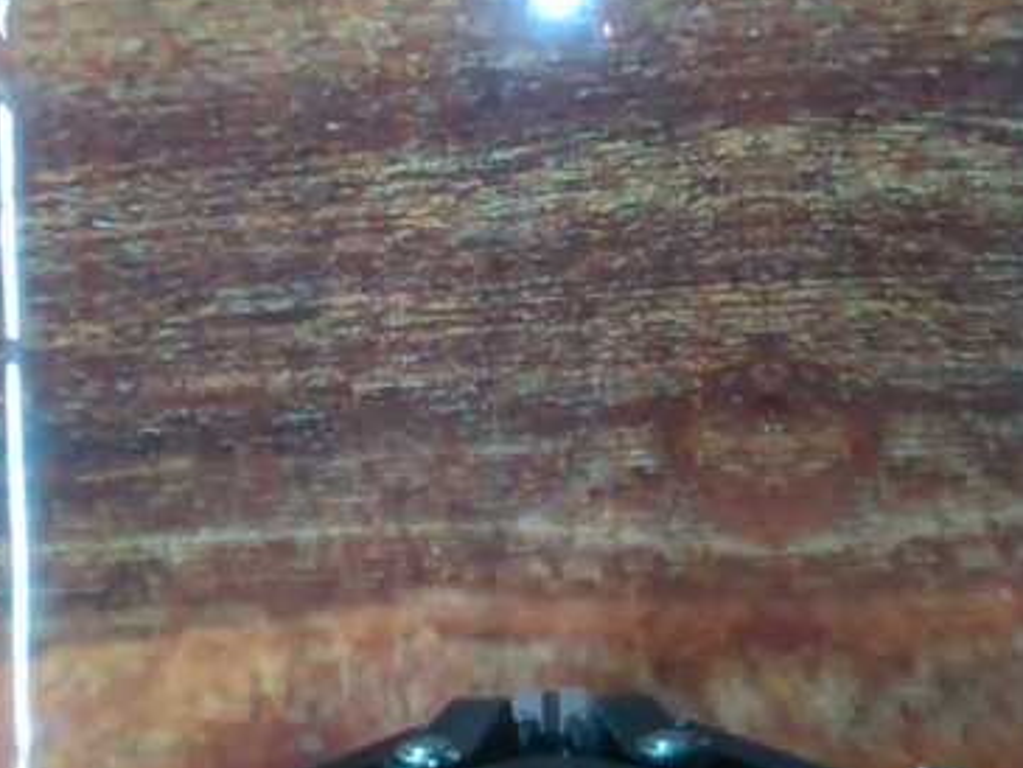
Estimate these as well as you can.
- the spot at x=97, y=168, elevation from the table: 0.0 inches.
